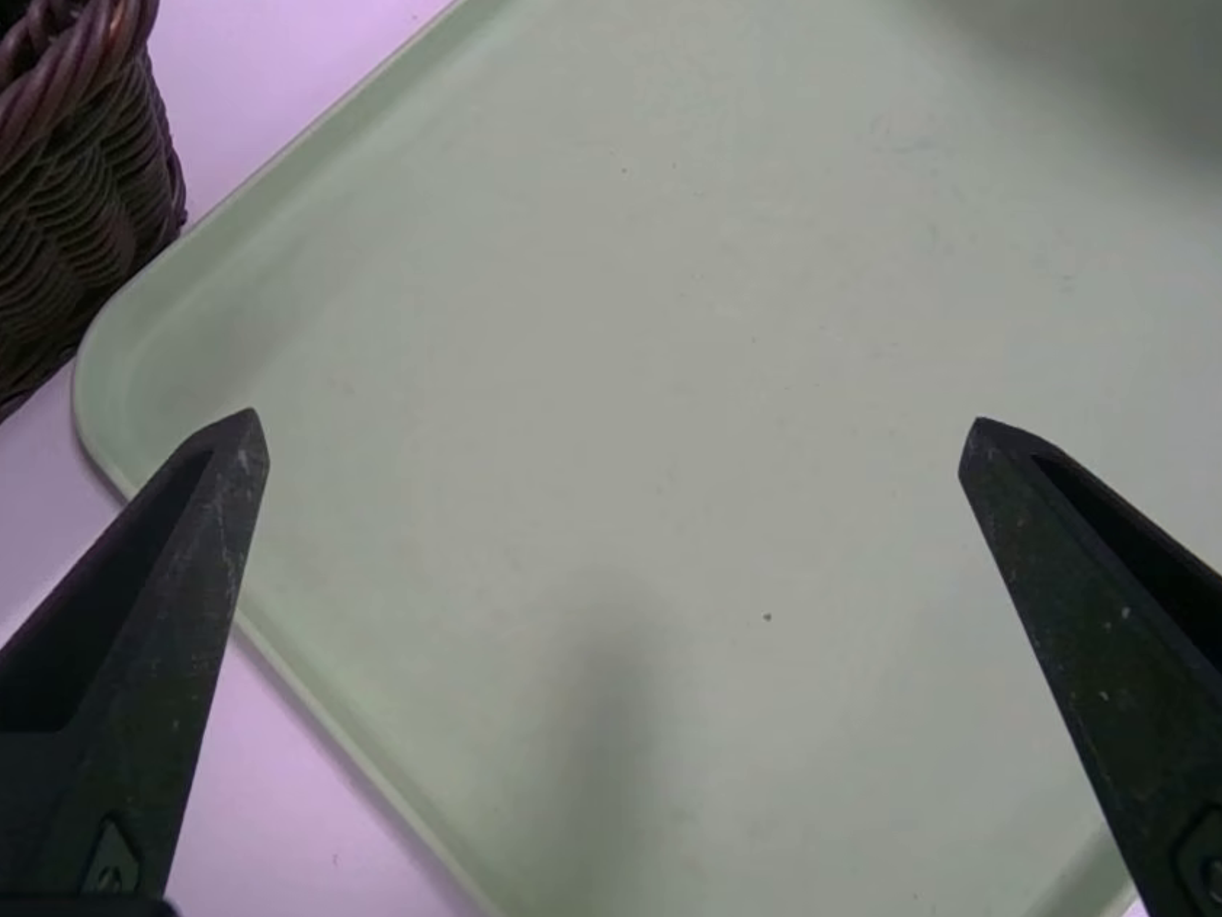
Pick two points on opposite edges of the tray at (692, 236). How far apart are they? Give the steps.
Real size ≈ 25.2 cm
Edge pixels: (424, 837), (1043, 84)
Size in the image = √((1043 − 424)² + (837 − 84)²) = 975 px
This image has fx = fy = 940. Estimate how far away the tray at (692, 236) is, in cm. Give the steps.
Distance from the camera = focal length × real size ÷ size in the image = 940 × 25.2 ÷ 975 = 24.3 cm
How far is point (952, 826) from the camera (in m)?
0.20
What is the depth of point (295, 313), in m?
0.26
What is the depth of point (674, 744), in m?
0.21
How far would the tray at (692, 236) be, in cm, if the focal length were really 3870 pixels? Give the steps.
Distance from the camera = focal length × real size ÷ size in the image = 3870 × 25.2 ÷ 975 = 100.0 cm
